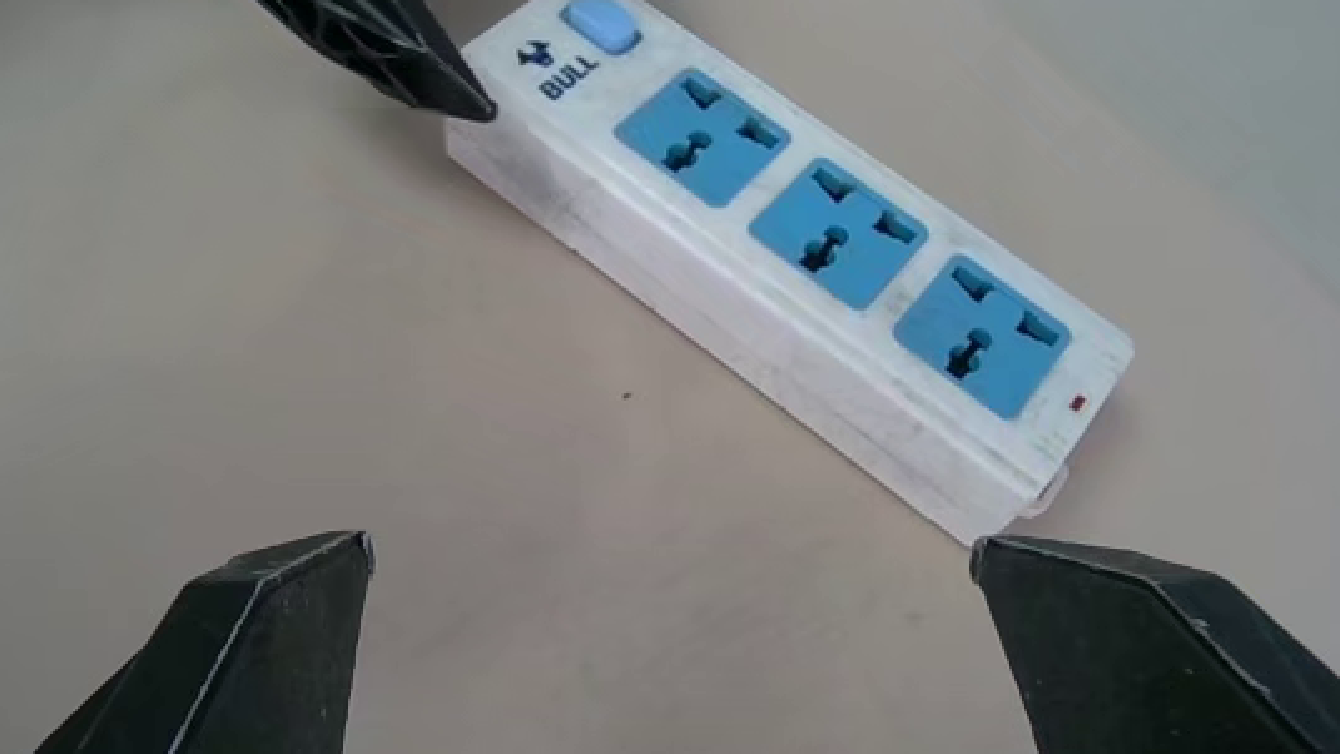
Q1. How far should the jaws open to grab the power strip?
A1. 6.2 centimetres

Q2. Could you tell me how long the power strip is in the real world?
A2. 17.0 centimetres

